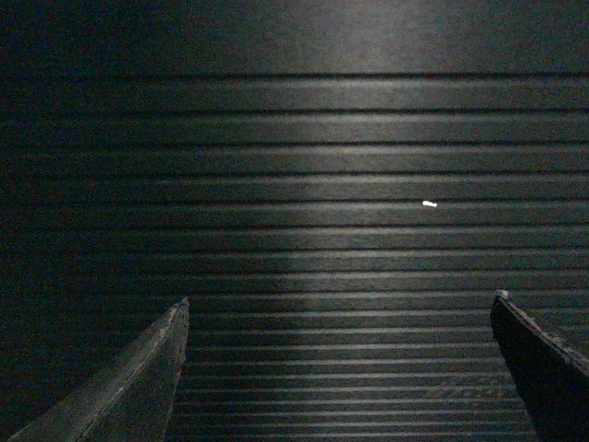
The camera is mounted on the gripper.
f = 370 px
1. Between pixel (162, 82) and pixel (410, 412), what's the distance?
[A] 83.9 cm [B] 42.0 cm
[B] 42.0 cm
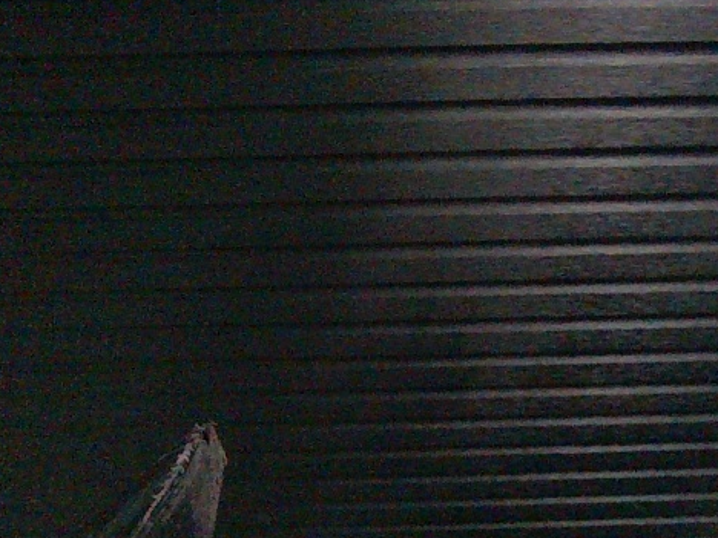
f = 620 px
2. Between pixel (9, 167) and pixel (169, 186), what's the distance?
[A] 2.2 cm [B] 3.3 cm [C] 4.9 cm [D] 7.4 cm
[D] 7.4 cm
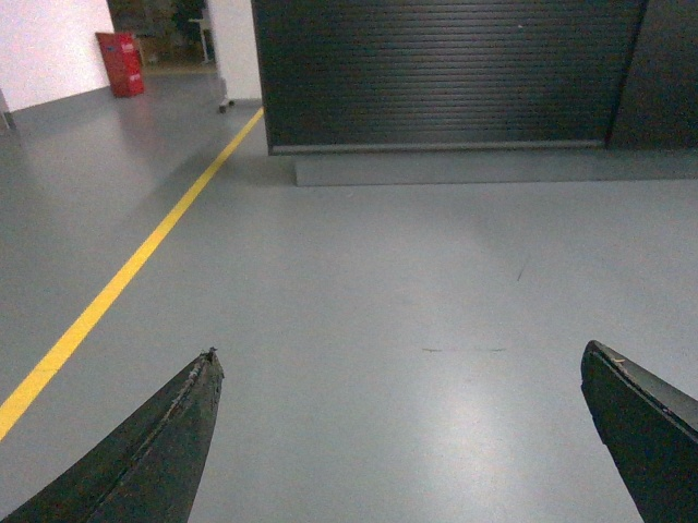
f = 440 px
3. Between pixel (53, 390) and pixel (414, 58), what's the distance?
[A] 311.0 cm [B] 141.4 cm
[B] 141.4 cm
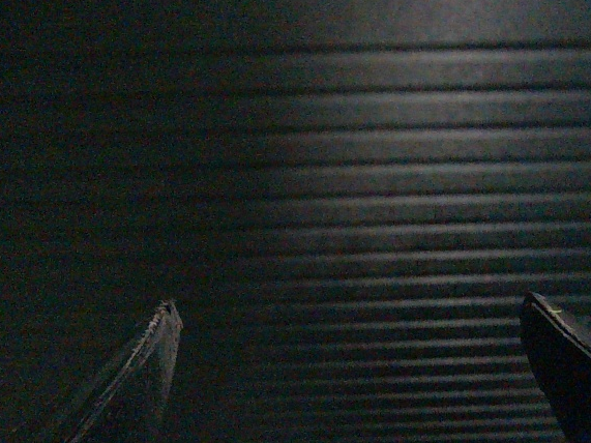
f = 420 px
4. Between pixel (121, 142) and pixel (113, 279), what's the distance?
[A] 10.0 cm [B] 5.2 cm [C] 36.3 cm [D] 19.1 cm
[A] 10.0 cm
